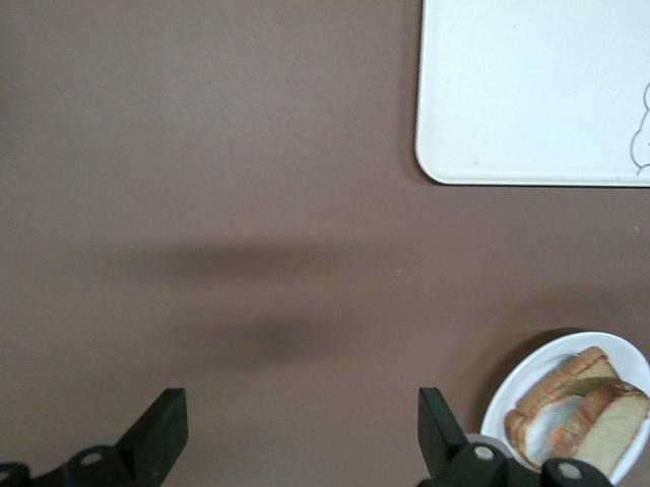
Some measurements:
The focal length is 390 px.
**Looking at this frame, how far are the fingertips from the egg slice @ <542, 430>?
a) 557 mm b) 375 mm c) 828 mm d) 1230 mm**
b) 375 mm

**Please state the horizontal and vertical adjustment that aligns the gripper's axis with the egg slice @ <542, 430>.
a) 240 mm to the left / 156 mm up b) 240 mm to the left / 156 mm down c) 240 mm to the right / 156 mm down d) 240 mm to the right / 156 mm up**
c) 240 mm to the right / 156 mm down

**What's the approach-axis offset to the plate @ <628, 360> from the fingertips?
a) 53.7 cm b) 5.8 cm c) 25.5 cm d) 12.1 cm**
c) 25.5 cm

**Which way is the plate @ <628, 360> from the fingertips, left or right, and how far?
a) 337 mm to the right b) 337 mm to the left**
a) 337 mm to the right

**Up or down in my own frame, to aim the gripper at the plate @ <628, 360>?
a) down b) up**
a) down

